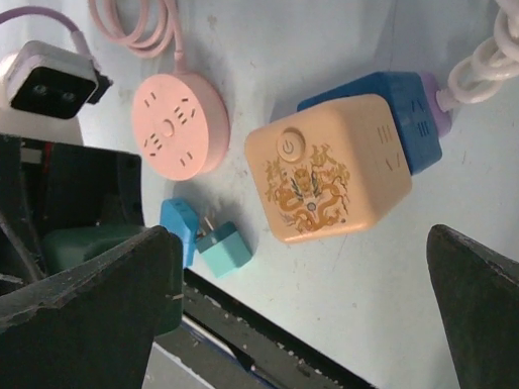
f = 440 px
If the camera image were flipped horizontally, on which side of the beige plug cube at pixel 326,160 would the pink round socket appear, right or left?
right
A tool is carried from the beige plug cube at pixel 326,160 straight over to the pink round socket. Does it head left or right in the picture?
left
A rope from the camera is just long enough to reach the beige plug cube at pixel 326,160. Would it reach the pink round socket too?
no
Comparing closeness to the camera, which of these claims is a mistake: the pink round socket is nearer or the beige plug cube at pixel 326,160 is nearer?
the pink round socket is nearer
